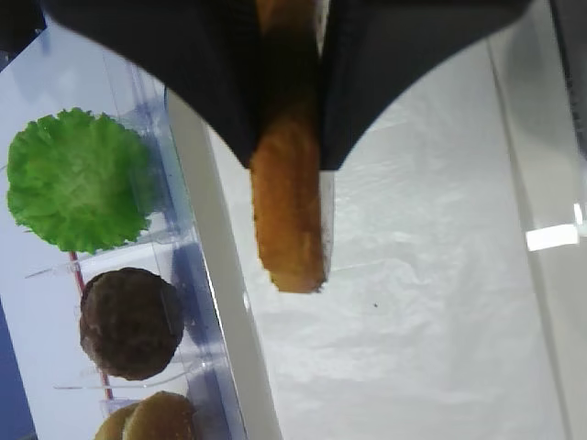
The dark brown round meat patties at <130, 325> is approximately 8.5cm in width.
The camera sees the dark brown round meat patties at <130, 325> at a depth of 34.0cm.
